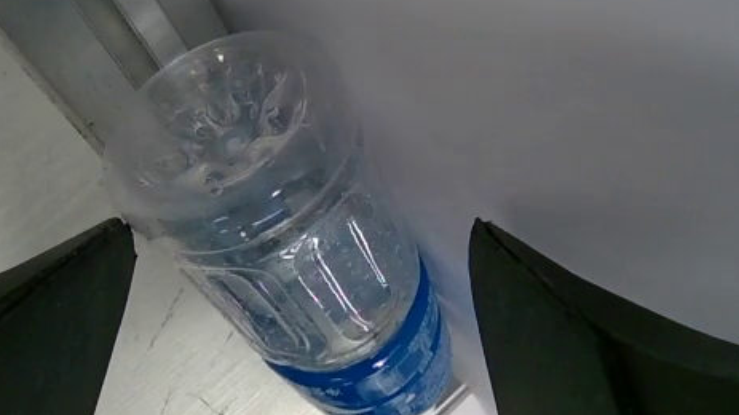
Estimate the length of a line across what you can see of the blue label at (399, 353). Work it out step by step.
Physical size ~ 5.2 cm
Edge pixels: (319, 405), (444, 325)
Apparent size = sqrt((444 - 319)**2 + (405 - 325)**2) = 148 px
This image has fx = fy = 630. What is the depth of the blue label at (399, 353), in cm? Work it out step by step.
Depth = focal length * physical size / apparent size = 630 * 5.2 / 148 = 22.1 cm
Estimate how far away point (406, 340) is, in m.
0.202
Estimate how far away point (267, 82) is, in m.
0.158
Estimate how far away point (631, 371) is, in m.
0.070
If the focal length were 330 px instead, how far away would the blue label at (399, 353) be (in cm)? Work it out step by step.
Depth = focal length * physical size / apparent size = 330 * 5.2 / 148 = 11.6 cm
